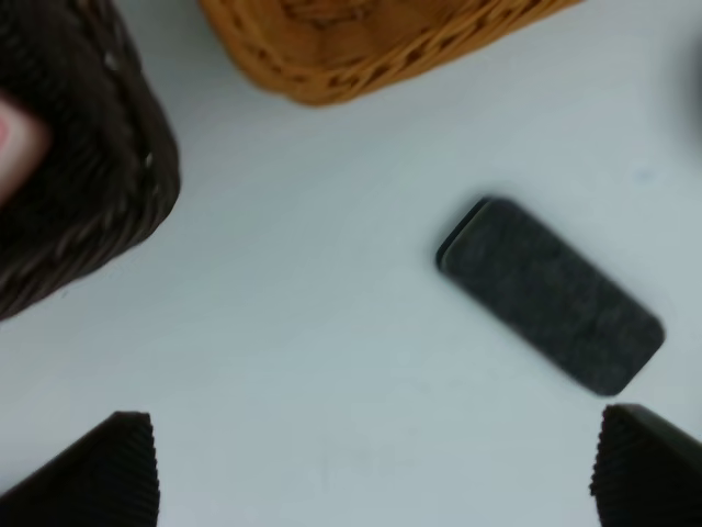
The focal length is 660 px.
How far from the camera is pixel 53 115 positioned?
27.6 cm

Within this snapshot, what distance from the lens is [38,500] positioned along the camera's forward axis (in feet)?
0.290

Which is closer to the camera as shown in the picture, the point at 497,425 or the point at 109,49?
the point at 109,49

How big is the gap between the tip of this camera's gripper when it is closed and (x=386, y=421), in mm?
212

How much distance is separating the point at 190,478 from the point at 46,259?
0.151 metres

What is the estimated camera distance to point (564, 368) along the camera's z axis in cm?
33.9

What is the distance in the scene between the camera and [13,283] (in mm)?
207

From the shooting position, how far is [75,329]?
0.302 m

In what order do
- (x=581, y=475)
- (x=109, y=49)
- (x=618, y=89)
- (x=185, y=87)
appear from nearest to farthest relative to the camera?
(x=581, y=475) < (x=109, y=49) < (x=185, y=87) < (x=618, y=89)

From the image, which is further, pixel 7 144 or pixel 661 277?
pixel 661 277

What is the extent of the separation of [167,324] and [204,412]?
1.78 inches

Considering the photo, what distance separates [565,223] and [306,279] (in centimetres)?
13.2

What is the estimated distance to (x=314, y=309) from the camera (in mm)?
318

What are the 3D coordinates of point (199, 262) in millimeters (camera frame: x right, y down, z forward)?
(-73, -2, 307)

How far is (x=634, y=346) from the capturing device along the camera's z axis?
1.121 ft

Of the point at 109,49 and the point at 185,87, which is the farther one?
the point at 185,87

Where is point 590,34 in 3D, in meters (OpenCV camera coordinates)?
(0.113, -0.113, 0.326)

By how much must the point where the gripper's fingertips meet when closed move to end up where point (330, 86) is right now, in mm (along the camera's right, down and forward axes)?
(-13, -97, 121)

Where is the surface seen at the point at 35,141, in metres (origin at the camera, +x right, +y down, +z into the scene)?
(-0.123, -0.049, 0.257)

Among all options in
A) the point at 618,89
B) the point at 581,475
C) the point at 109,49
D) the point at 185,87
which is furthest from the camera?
the point at 618,89

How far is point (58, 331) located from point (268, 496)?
12.5 centimetres

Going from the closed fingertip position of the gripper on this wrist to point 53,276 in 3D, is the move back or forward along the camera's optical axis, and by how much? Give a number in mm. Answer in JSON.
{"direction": "forward", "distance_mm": 84}

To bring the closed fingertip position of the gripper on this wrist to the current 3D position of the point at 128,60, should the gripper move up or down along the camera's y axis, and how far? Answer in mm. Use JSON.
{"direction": "up", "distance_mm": 94}

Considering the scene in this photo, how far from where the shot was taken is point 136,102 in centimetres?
20.6

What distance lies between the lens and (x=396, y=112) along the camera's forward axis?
1.032 feet

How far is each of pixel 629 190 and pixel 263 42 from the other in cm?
20.4

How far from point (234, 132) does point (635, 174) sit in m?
0.200
